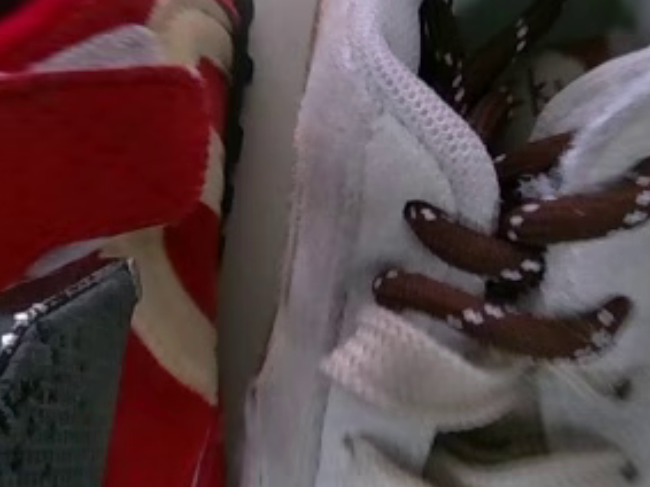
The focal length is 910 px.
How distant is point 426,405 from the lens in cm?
11.1

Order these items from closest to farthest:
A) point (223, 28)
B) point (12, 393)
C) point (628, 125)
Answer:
point (12, 393) < point (628, 125) < point (223, 28)

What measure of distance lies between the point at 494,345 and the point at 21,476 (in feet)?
0.181

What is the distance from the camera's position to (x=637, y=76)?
101mm

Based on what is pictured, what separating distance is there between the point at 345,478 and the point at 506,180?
4.4 cm

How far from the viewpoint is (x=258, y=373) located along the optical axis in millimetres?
144

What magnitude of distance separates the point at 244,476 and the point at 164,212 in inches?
1.80

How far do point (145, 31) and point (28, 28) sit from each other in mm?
15

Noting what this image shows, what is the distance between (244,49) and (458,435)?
0.258 feet

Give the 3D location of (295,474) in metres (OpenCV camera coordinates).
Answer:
(-0.004, 0.031, 0.125)

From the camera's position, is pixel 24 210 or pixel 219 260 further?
pixel 219 260

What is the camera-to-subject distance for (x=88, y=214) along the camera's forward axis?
110 millimetres

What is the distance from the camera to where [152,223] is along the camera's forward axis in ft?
0.386

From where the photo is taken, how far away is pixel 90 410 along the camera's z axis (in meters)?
0.087

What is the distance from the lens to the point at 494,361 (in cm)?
11.0

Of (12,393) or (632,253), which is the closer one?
(12,393)

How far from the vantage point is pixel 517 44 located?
0.412 ft

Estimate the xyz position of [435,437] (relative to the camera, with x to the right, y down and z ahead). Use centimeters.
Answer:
(1.4, 2.5, 11.7)

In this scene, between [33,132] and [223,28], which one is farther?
[223,28]

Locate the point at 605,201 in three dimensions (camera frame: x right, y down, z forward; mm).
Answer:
(32, -5, 102)

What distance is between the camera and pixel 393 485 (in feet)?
0.381

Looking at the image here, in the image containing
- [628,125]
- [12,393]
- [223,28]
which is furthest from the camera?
[223,28]
